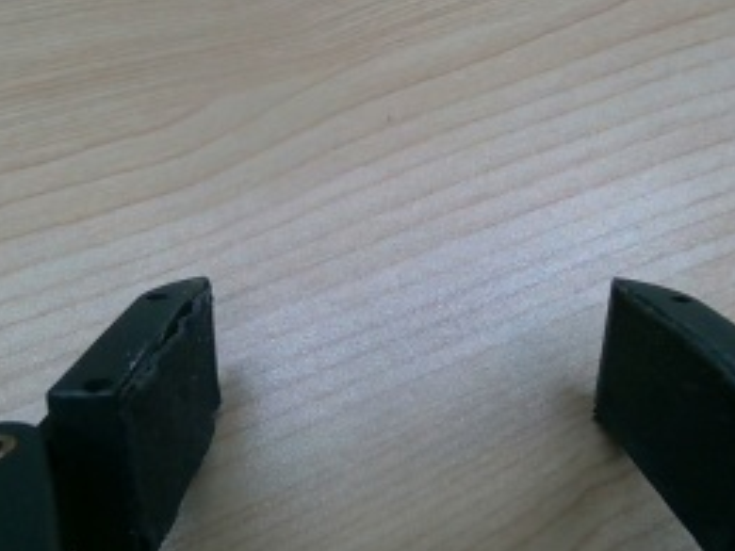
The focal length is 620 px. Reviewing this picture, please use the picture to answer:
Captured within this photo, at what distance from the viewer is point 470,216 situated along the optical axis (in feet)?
0.416

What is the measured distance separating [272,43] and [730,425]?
0.129 m

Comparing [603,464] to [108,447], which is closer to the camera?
[108,447]

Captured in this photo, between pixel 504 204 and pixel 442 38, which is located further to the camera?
pixel 442 38

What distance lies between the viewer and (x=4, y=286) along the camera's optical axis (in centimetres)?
11.6

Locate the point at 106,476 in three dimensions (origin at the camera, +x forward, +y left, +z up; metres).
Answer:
(0.065, 0.028, -0.022)

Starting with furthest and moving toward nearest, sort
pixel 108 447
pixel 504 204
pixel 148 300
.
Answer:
pixel 504 204, pixel 148 300, pixel 108 447

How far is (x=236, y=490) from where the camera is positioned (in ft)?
0.320

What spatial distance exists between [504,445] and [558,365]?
1.8cm

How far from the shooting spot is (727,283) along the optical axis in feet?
0.393

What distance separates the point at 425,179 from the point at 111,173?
0.067 meters

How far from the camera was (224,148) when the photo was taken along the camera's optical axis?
13.5 cm

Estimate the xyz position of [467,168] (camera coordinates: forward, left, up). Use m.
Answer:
(0.133, -0.021, 0.023)

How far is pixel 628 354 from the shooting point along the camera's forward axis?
0.278 feet

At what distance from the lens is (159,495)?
7.1 cm

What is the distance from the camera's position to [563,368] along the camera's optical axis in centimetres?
11.0

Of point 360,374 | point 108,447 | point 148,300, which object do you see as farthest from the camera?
point 360,374

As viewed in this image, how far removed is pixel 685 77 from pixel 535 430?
9.9 cm

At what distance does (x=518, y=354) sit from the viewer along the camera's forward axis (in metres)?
0.111

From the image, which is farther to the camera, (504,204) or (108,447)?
(504,204)

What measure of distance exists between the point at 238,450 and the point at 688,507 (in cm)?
6.6

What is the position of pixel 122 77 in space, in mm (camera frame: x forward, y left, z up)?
(146, 59, 47)
